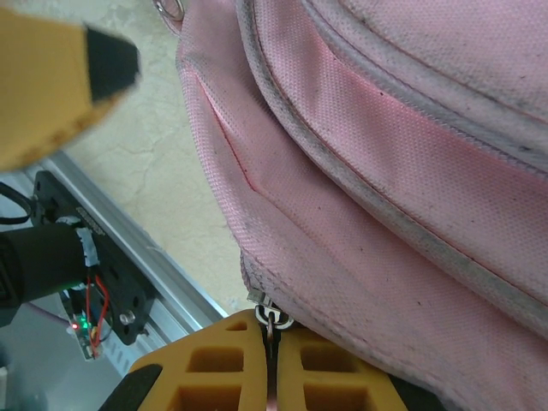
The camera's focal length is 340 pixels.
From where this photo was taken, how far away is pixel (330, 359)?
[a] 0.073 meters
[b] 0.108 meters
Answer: a
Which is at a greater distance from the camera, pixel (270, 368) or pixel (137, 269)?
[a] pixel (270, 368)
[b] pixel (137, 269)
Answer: b
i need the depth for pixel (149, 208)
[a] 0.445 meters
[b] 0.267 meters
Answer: b
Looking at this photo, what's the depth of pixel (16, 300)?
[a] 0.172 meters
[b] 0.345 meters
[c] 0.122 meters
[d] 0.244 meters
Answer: d
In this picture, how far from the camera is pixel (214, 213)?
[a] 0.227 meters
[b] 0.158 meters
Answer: a
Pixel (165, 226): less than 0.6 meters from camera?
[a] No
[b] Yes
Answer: b
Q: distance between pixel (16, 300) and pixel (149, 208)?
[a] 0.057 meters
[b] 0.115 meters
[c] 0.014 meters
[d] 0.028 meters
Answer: b
